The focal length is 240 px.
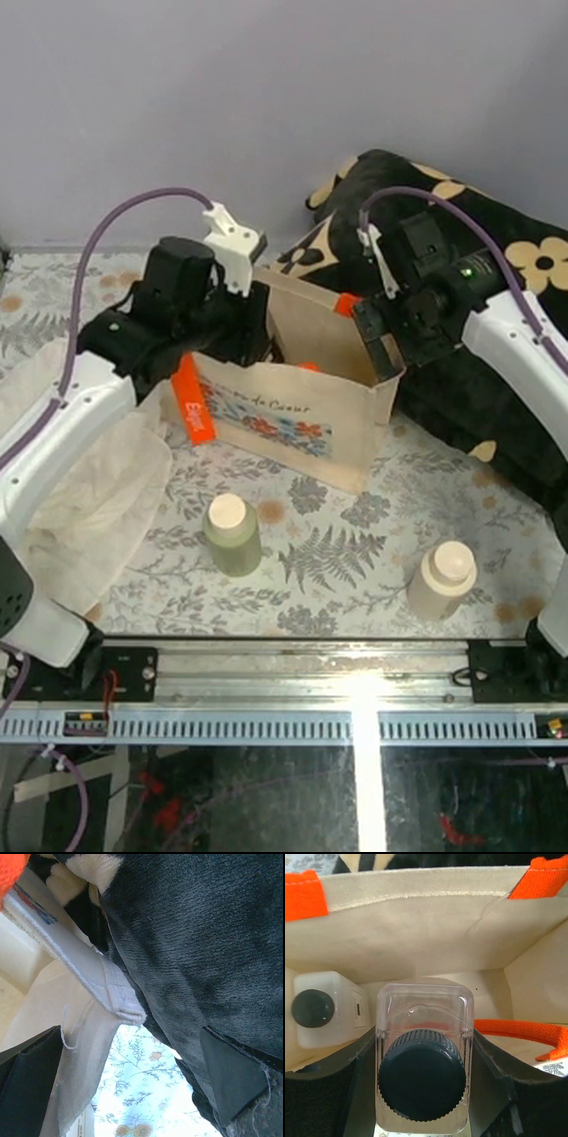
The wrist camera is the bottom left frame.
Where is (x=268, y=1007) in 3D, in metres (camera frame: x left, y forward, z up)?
(-0.077, 0.146, -0.007)

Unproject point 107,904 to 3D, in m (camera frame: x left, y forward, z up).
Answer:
(0.024, 0.167, 0.064)

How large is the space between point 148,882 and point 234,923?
51 mm

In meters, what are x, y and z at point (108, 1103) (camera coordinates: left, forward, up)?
(0.057, 0.404, -0.185)

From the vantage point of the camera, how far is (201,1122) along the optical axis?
0.46 metres

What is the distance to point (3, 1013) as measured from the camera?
0.808ft

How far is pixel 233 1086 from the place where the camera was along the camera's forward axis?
3.76 inches

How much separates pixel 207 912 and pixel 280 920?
0.112ft

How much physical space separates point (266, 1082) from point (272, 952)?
0.08 meters

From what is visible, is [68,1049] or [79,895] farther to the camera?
[79,895]

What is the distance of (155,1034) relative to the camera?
0.30 m

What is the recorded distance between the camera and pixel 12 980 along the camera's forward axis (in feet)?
0.97

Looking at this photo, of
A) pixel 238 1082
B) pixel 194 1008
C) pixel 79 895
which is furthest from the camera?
pixel 79 895

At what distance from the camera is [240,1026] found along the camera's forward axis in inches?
6.52

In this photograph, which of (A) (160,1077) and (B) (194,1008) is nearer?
(B) (194,1008)

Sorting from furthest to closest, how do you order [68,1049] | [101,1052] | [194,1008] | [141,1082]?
[141,1082], [194,1008], [68,1049], [101,1052]

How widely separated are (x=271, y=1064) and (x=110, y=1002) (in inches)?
2.85

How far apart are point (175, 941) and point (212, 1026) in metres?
0.07

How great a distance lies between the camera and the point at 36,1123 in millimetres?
109

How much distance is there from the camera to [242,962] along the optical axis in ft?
0.44

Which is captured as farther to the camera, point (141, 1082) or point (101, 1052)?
point (141, 1082)

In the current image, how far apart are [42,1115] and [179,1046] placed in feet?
0.53

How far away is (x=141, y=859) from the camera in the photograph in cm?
12.3
